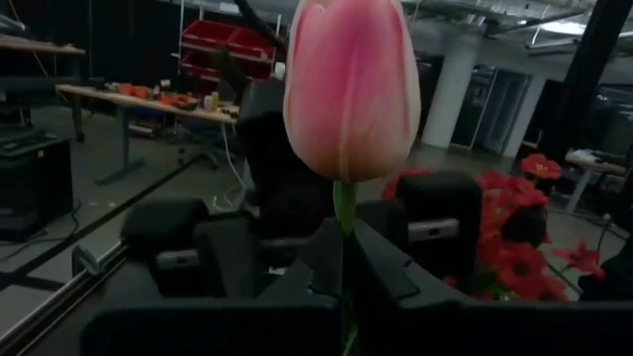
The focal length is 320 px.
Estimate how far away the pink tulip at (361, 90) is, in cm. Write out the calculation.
True span ≈ 3.8 cm
Endpoints: (285, 90), (419, 90)
Span in pixels = 419 − 285 = 134 px
Depth = focal length × true span ÷ span in pixels = 320 × 3.8 ÷ 134 = 9.1 cm
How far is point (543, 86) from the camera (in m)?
5.303
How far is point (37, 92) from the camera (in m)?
3.134
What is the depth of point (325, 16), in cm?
8.4
